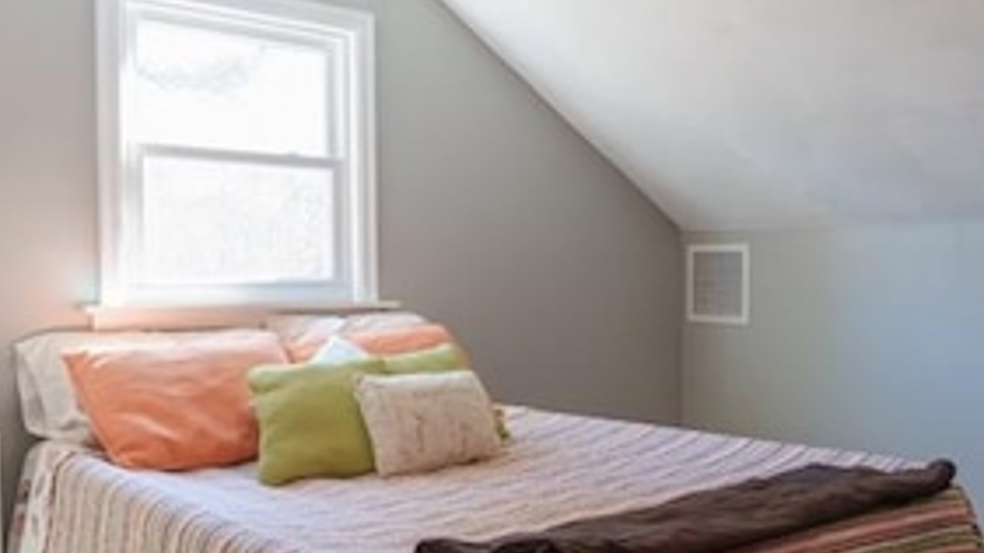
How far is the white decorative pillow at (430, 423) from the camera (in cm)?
248.8
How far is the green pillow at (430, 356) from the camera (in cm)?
285.2
